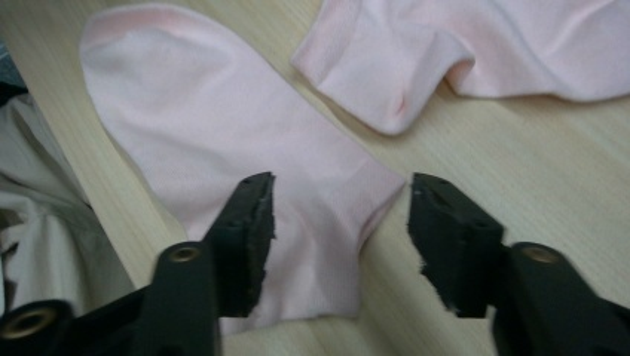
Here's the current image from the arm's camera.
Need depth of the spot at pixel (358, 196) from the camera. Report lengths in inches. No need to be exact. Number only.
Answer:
5
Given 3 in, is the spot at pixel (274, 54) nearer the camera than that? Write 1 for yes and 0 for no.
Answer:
0
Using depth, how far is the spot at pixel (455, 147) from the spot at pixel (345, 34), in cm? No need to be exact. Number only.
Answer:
7
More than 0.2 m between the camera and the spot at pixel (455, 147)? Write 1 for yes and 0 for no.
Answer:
0
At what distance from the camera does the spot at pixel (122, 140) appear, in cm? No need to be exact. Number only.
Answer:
16
